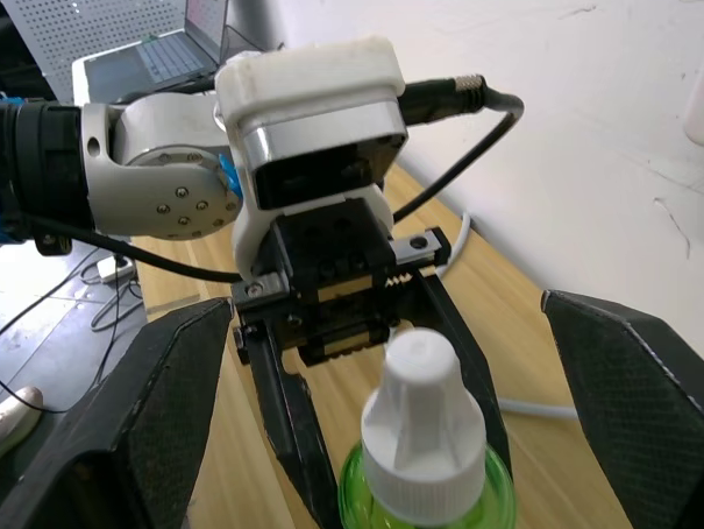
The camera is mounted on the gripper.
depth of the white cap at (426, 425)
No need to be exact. roughly 9 centimeters
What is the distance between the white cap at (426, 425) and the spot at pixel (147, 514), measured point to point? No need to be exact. roughly 5 centimeters
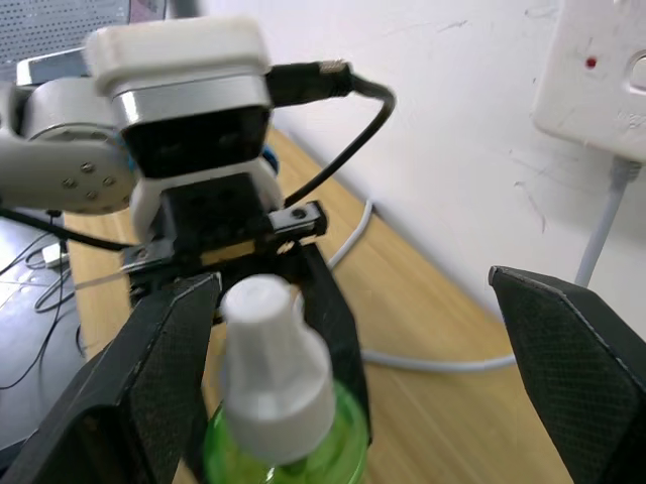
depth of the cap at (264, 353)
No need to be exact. roughly 9 centimeters
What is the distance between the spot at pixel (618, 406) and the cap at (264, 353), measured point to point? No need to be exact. roughly 6 centimeters
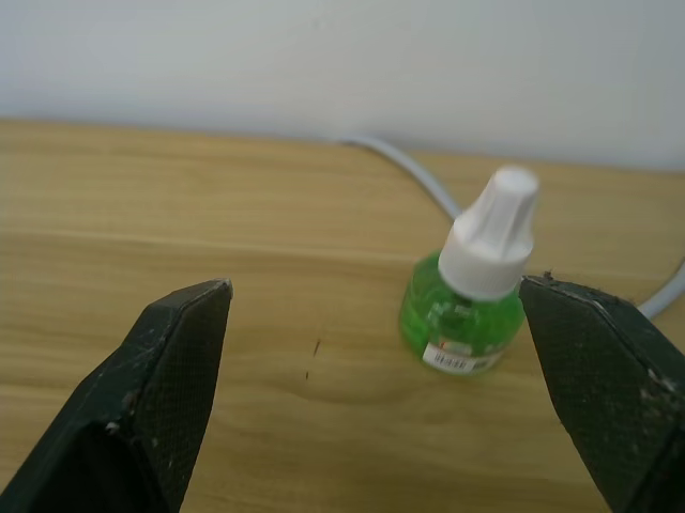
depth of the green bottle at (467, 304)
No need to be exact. roughly 14 centimeters
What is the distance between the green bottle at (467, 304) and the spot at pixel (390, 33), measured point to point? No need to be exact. roughly 18 centimeters
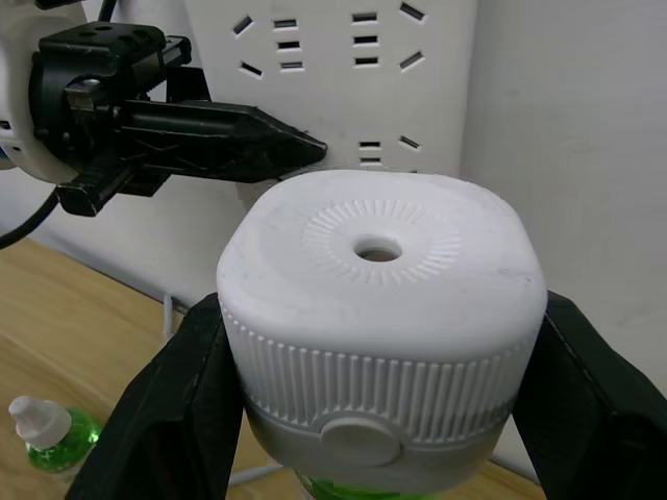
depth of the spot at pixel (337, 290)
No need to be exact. roughly 6 centimeters
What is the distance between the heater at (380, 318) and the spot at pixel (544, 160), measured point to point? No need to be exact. roughly 14 centimeters
